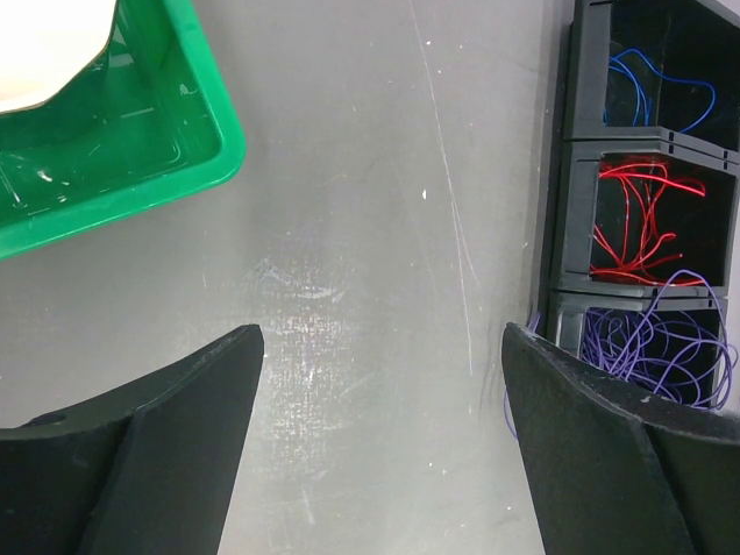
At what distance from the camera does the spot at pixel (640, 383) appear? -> Roughly 17.2 inches.
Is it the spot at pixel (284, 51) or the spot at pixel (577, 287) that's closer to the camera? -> The spot at pixel (284, 51).
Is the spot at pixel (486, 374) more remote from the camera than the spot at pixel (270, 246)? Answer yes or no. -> Yes.
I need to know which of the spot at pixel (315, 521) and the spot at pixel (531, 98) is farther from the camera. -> The spot at pixel (531, 98).
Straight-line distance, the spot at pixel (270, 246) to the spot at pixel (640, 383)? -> Roughly 15.1 inches.
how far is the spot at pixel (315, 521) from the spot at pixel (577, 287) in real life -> Roughly 10.4 inches.
